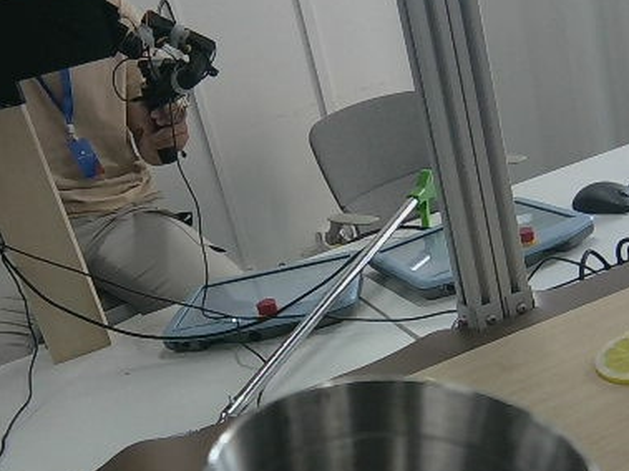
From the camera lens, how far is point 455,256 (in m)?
0.69

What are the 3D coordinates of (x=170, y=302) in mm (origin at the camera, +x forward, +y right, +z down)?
(1507, -282, 132)

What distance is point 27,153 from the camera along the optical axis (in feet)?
3.78

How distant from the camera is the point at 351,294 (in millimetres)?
1102

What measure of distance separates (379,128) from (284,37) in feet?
1.75

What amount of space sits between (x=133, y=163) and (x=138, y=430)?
34.81 inches

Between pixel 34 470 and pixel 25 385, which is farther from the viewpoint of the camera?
pixel 25 385

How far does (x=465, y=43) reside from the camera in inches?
25.57

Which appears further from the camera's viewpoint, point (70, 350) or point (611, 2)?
point (611, 2)

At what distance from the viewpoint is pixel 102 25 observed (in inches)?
45.16

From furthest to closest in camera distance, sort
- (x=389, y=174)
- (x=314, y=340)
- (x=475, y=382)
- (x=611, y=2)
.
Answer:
(x=611, y=2), (x=389, y=174), (x=314, y=340), (x=475, y=382)

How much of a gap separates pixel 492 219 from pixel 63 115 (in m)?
1.19

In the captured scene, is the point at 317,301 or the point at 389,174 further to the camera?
the point at 389,174

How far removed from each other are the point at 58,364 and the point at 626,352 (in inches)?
36.01

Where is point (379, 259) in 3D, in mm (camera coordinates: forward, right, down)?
(1217, 102, 38)

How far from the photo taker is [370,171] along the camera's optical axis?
2308 mm

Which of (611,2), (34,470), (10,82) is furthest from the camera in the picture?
(611,2)

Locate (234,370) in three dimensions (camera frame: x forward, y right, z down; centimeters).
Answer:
(102.4, -10.6, 18.1)

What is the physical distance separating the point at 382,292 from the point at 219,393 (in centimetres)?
31.1

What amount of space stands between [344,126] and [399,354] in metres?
1.60

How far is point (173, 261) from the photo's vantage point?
5.023ft

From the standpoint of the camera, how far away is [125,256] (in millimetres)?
1567

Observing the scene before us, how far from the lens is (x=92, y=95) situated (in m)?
1.65
